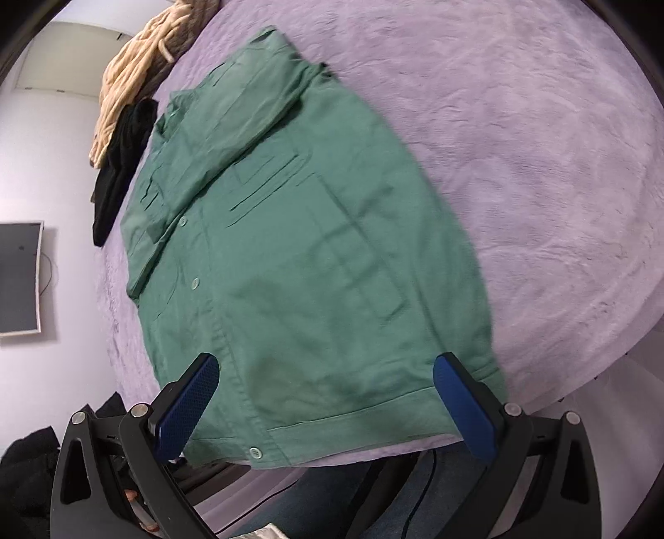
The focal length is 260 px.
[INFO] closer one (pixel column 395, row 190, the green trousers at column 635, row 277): green trousers not visible
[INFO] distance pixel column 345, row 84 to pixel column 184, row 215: 28 centimetres
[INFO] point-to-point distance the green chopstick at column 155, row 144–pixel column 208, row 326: not in frame
